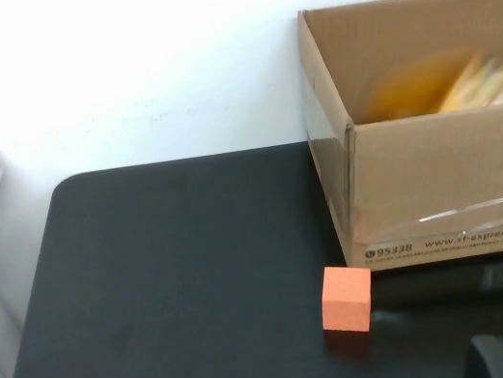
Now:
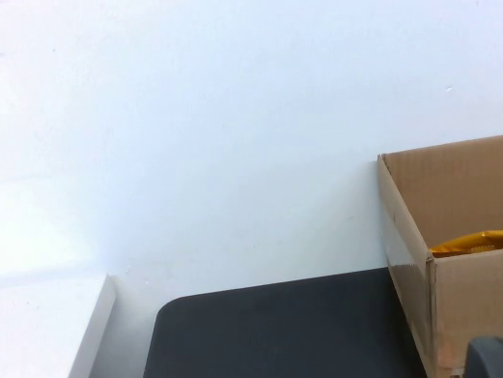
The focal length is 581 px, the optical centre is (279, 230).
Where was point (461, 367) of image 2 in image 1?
[376, 243]
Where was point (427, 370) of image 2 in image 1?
[343, 247]
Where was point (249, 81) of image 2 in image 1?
out of view
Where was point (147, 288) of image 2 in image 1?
[39, 163]
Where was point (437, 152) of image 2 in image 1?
[364, 9]
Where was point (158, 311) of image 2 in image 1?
[54, 189]
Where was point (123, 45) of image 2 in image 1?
out of view
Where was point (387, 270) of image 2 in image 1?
[307, 144]
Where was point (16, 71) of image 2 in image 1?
out of view
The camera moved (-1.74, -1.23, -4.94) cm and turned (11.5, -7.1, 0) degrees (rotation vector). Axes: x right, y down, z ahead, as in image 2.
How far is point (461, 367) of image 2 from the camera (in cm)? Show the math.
Match in image 1: (376, 243)
Lens distortion: small
Without the rotation = (376, 243) rotated by (-11.5, 7.1, 0) degrees = (456, 364)
Disparity in x = 456 − 461 = -5 px, too small to triangulate
Estimated depth ≈ 50.2 cm
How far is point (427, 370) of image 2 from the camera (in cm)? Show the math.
Match in image 1: (343, 247)
Lens distortion: small
Without the rotation = (343, 247) rotated by (-11.5, 7.1, 0) degrees = (420, 368)
Disparity in x = 420 − 427 = -7 px, too small to triangulate
Estimated depth ≈ 54.7 cm
